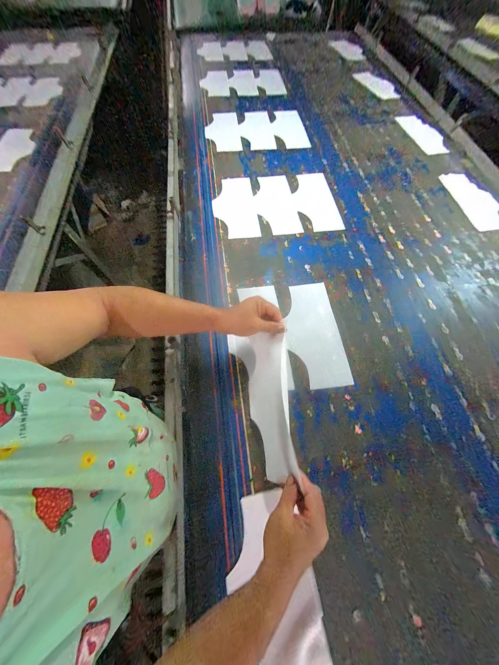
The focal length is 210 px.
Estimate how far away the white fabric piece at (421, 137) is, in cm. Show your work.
Edge pixels: (395, 118), (449, 152)
Real span ≈ 31.1 cm
Span in pixels = √((449 - 395)² + (152 - 118)²) = 64 px
Distance = focal length · real span / span in pixels = 210 · 31.1 / 64 = 102.0 cm
